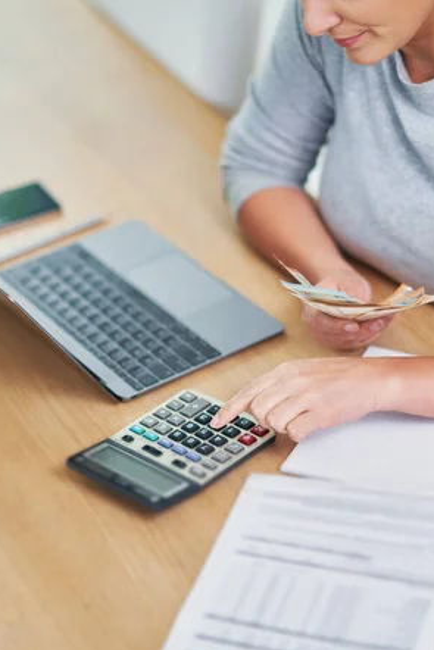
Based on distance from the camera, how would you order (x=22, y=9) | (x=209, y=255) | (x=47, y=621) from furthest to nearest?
1. (x=22, y=9)
2. (x=209, y=255)
3. (x=47, y=621)

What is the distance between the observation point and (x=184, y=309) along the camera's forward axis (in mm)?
1469

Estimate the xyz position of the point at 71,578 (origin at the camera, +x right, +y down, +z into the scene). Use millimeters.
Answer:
(-132, 230, 1127)

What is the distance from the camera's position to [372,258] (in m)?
1.55

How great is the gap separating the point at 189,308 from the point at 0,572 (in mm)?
446

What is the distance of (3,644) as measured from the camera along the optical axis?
1.06 meters

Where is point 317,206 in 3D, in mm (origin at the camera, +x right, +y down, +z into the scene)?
(134, -159, 1656)

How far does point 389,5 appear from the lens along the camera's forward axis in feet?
4.28

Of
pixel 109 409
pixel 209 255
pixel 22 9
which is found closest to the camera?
pixel 109 409

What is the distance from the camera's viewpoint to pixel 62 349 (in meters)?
1.30

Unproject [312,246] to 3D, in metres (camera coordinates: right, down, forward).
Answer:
(0.12, -0.10, 1.55)

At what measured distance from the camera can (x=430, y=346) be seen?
1.41 metres

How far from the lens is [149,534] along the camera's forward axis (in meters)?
1.16

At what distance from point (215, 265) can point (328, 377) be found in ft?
1.14

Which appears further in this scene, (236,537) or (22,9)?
(22,9)

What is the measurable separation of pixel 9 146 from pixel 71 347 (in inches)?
19.5

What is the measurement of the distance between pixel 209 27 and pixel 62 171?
40cm

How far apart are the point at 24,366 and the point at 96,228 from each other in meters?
0.30

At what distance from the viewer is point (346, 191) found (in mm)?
1558

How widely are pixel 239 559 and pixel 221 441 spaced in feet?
0.52

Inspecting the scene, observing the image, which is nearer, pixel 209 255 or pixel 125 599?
pixel 125 599

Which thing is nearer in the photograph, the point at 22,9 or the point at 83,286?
the point at 83,286

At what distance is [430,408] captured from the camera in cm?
126
